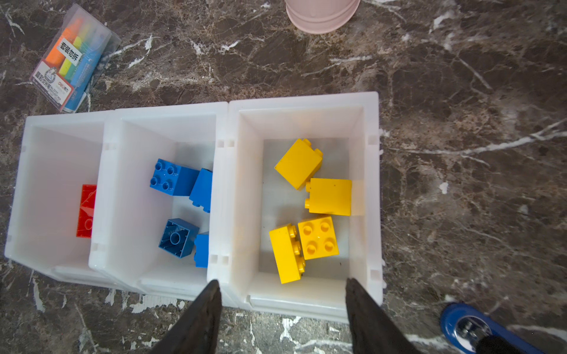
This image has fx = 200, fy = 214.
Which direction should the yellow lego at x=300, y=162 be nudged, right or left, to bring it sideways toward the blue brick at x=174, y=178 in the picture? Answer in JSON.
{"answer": "left"}
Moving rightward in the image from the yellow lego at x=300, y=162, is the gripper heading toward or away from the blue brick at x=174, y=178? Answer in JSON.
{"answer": "away from"}
